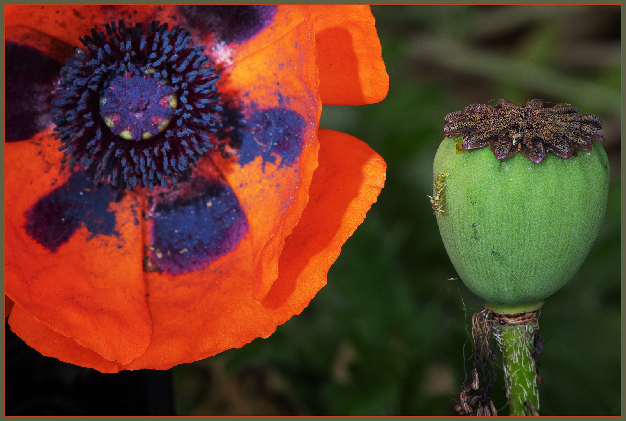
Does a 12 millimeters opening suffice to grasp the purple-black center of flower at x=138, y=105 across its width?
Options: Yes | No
No
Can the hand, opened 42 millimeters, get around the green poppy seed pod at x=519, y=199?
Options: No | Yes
Yes
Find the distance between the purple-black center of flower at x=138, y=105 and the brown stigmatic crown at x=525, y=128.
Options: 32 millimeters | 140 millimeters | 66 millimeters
66 millimeters
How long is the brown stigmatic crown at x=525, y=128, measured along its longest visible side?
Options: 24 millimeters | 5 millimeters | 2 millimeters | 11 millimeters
24 millimeters
